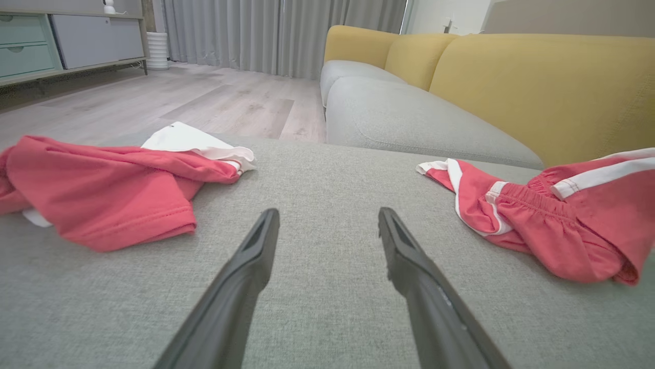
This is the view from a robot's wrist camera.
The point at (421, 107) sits 0.878 meters from the camera.
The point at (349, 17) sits 3.120 meters from the camera.
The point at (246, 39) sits 3.198 meters from the camera.
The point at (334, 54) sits 2.569 meters from the camera.
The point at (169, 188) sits 0.204 meters from the camera.
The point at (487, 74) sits 1.026 meters from the camera.
